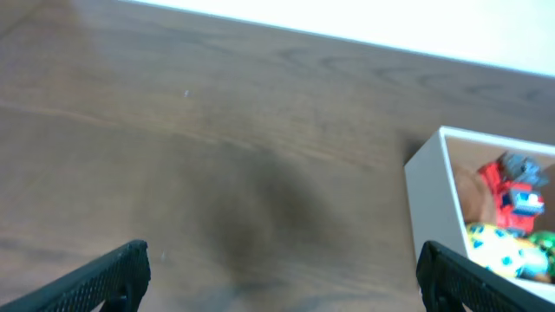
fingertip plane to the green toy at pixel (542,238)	19.9 centimeters.
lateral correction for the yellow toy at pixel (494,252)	Right: 22.4 centimeters.
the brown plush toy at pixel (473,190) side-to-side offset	Right: 23.3 centimeters.
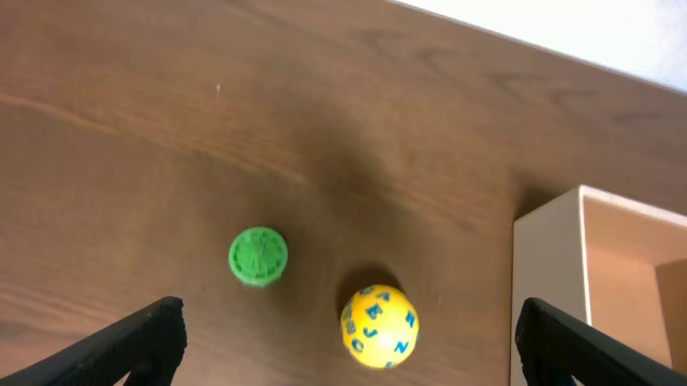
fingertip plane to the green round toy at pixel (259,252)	18.8 centimeters.
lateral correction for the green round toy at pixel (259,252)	Left: 7.8 centimeters.
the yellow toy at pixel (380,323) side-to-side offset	Right: 2.7 centimeters.
